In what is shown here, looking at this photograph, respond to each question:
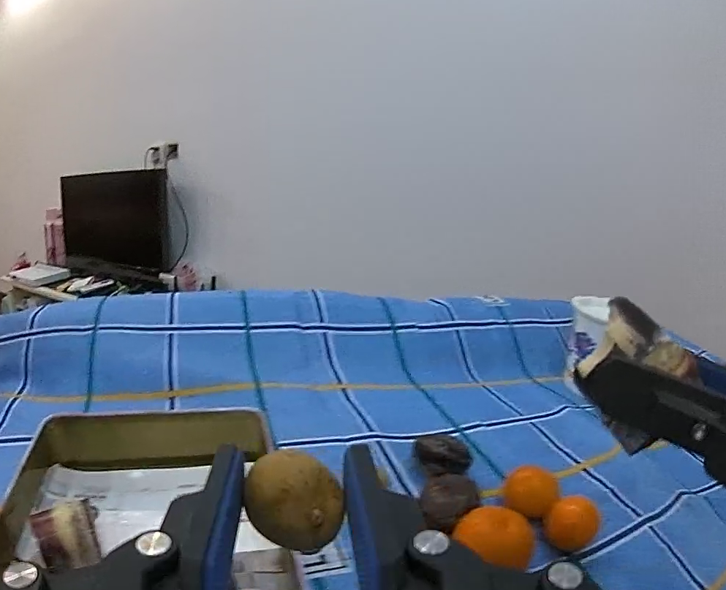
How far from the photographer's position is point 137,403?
33.9 cm

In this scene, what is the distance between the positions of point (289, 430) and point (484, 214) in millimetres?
1164

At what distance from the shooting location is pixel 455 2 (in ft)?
4.001

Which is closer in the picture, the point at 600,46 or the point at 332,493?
the point at 332,493

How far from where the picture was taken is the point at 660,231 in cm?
114.2

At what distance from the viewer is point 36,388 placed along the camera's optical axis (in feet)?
1.082

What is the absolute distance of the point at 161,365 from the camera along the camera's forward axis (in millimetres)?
373

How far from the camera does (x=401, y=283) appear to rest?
1.496 m

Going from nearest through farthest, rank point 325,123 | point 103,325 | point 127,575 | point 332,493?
point 127,575, point 332,493, point 103,325, point 325,123

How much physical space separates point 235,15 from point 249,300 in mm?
1576

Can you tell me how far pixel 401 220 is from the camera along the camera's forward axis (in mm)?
1452

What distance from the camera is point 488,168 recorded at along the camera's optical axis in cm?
131.4

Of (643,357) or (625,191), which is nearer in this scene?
(643,357)

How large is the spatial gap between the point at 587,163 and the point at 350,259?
857 mm

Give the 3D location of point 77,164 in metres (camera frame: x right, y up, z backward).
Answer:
(-1.479, 0.752, -1.966)

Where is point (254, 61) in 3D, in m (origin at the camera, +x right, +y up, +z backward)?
(-0.375, 0.902, -1.509)

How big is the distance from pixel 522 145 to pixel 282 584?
134.1cm
